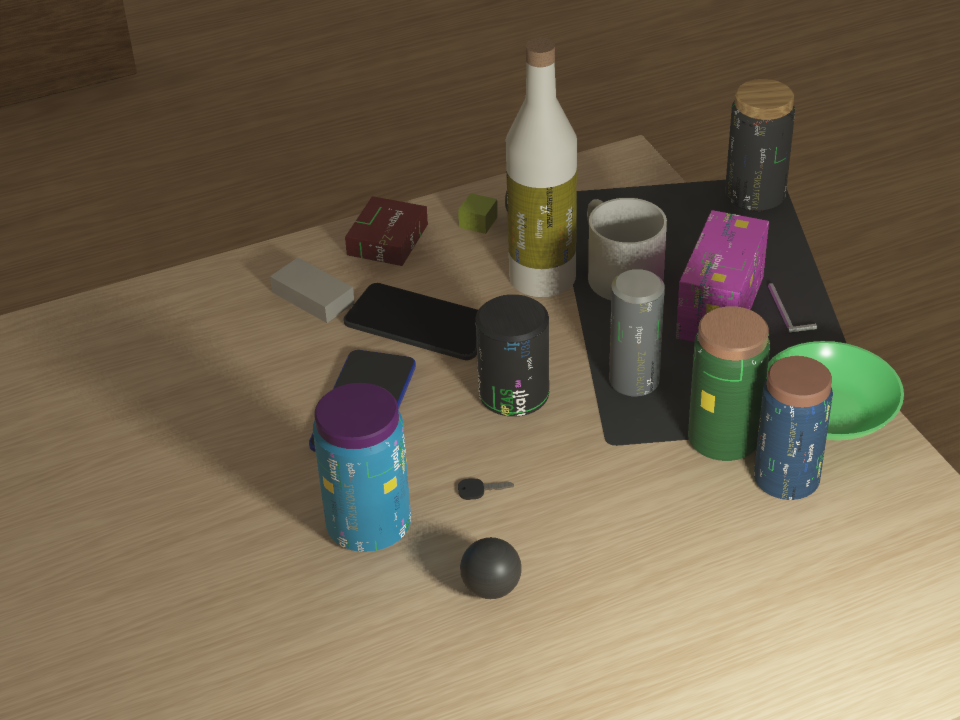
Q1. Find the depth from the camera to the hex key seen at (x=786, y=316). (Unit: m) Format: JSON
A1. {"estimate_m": 1.82}

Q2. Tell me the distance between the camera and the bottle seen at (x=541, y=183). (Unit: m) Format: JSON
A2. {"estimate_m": 1.76}

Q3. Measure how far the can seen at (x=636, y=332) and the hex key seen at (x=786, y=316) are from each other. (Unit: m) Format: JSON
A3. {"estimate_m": 0.23}

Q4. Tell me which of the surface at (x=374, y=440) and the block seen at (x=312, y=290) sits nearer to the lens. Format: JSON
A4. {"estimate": "surface at (x=374, y=440)"}

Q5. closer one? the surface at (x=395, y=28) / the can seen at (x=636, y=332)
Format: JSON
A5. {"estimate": "can seen at (x=636, y=332)"}

